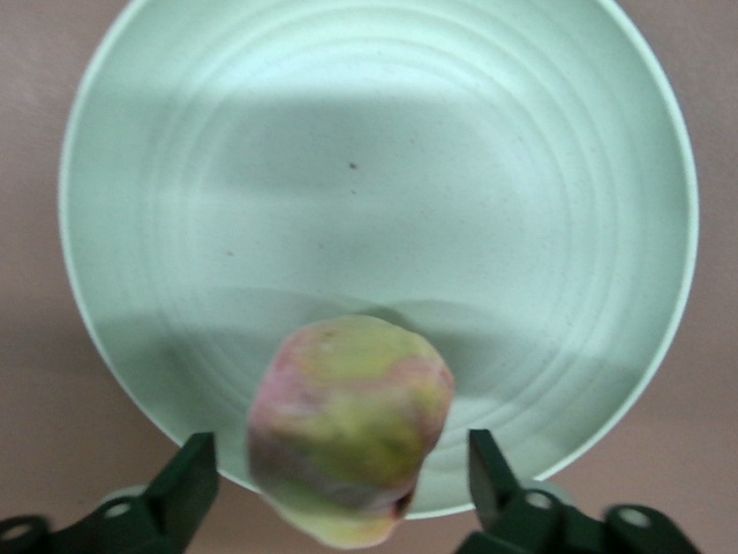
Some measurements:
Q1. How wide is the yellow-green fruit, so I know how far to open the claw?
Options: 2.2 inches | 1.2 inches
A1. 2.2 inches

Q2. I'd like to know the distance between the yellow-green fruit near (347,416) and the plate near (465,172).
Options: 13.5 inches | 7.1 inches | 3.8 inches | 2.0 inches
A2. 3.8 inches

